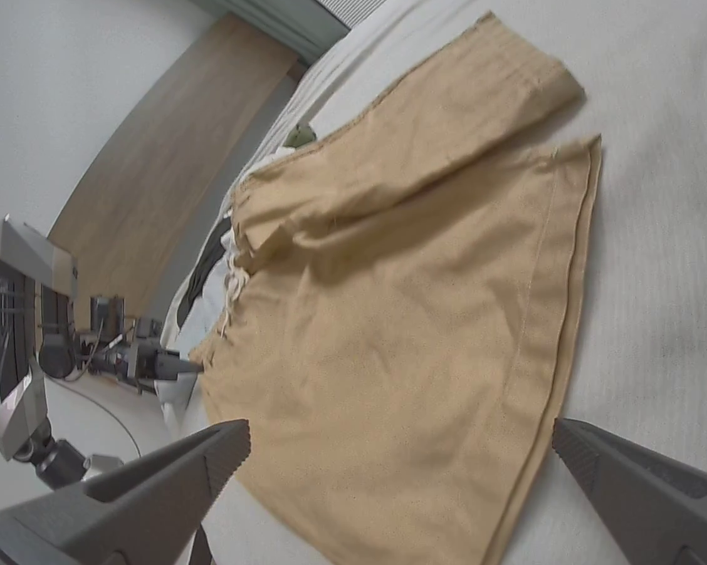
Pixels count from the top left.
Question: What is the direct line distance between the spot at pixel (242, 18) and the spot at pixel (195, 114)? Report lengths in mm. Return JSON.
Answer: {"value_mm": 543}

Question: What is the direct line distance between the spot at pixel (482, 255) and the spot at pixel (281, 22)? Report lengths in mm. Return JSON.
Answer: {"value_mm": 1506}

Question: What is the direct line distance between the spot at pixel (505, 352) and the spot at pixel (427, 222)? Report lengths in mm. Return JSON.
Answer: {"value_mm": 102}

